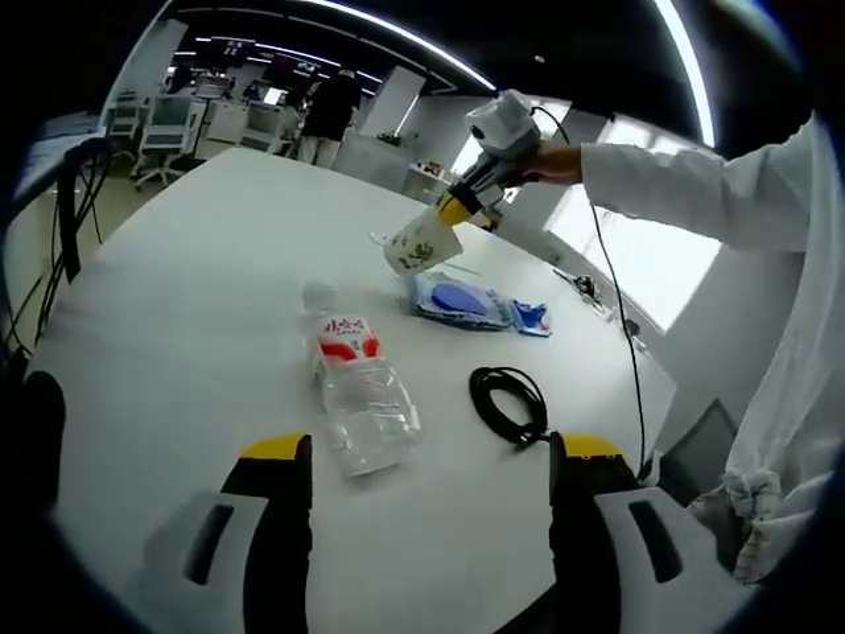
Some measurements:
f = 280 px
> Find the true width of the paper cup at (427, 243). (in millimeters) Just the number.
60
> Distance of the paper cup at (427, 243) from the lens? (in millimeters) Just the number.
327
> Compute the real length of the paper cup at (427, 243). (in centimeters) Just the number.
8.6
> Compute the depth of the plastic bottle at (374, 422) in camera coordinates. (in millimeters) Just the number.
174
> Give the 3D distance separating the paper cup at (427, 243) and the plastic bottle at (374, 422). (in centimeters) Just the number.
22.1
